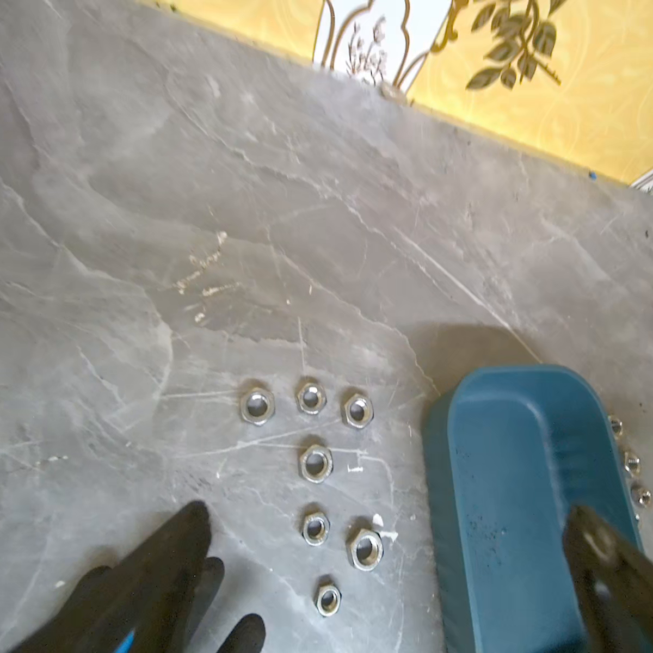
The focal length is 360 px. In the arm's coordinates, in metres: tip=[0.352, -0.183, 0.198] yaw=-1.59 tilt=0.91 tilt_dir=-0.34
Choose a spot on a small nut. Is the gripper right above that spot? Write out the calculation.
Small nut: pixel (365, 545)
Going straight down, the gripper lands at: (277, 489)
Offset right in the image ≈ 0.068 m
Offset up in the image ≈ -0.037 m
Image right, in the arm's axes = (cos(yaw), sin(yaw)) = (cos(-1.59), sin(-1.59)) = (-0.019, -1.000)
Image up, in the arm's axes = (-sin(yaw), cos(yaw)) = (1.000, -0.019)
Move = offset right * image right + offset up * image up = 0.068 * (-0.019, -1.000) + (-0.037) * (1.000, -0.019) = (-0.038, -0.067) m
Target = tip + move = (0.352, -0.183) + (-0.038, -0.067) = (0.314, -0.250) m
Length of the move = sqrt((-0.038)^2 + (-0.067)^2) = 0.077 m
Lined up (within 0.02 m)? 0.077 >= 0.02, so no
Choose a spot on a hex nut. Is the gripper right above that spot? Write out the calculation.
Hex nut: pixel (256, 402)
Going straight down, the gripper lands at: (277, 489)
Offset right in the image ≈ -0.021 m
Offset up in the image ≈ 0.058 m
Image right, in the arm's axes = (cos(yaw), sin(yaw)) = (cos(-1.59), sin(-1.59)) = (-0.019, -1.000)
Image up, in the arm's axes = (-sin(yaw), cos(yaw)) = (1.000, -0.019)
Move = offset right * image right + offset up * image up = -0.021 * (-0.019, -1.000) + 0.058 * (1.000, -0.019) = (0.058, 0.020) m
Target = tip + move = (0.352, -0.183) + (0.058, 0.020) = (0.410, -0.163) m
Length of the move = sqrt(0.058^2 + 0.020^2) = 0.061 m
Lined up (within 0.02 m)? 0.061 >= 0.02, so no
